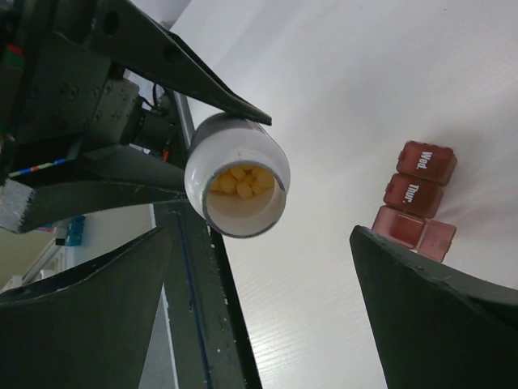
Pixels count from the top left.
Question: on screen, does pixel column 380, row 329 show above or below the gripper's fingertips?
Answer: below

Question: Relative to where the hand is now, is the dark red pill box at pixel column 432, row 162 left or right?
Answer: right

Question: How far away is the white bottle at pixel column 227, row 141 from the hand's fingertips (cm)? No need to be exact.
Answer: roughly 4cm

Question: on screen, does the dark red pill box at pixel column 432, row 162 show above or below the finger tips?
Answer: above

